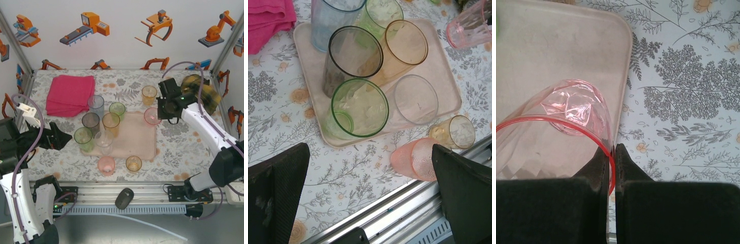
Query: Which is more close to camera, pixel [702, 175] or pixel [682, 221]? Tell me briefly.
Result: Should be pixel [682, 221].
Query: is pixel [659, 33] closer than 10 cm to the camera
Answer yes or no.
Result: No.
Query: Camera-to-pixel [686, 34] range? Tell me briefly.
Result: 25.1 cm or so.
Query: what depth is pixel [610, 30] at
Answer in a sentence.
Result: Pixel [610, 30] sits about 25.2 cm away.
